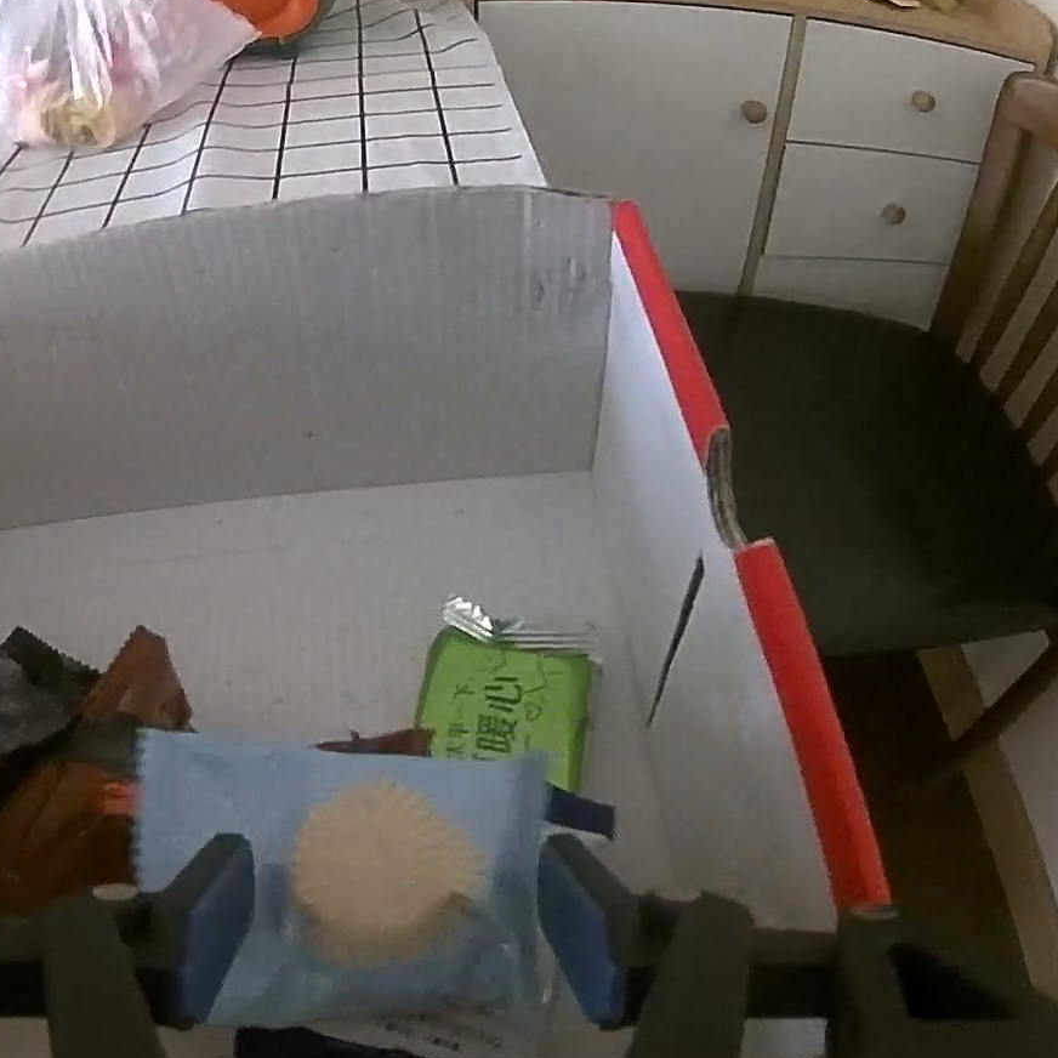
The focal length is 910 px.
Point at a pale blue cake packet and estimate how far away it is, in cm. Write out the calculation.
Location: (205, 785)
Edges: (335, 1020), (342, 755)
Apparent size = √((342 − 335)² + (1020 − 755)²) = 265 px
Real size ≈ 4.4 cm
Distance from the camera = focal length × real size / apparent size = 910 × 4.4 / 265 = 15.1 cm
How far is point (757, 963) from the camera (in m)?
0.084
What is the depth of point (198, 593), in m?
0.284
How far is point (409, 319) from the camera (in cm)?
24.7
